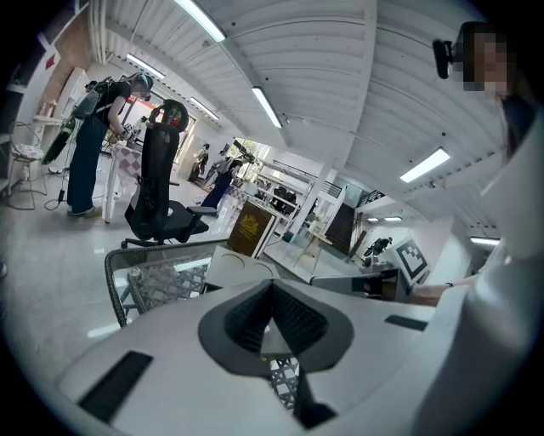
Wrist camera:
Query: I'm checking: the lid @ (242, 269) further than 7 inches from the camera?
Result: Yes.
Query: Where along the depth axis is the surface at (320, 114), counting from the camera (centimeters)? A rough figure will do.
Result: The surface at (320, 114) sits about 207 centimeters away.
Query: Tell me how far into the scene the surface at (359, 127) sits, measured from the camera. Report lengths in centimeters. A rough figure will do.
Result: Around 182 centimeters.
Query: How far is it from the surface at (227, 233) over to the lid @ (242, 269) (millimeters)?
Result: Somewhere around 2123 millimeters.
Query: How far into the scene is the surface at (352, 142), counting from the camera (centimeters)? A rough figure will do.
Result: Maybe 214 centimeters.
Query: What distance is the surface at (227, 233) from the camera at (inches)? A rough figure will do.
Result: Maybe 93 inches.
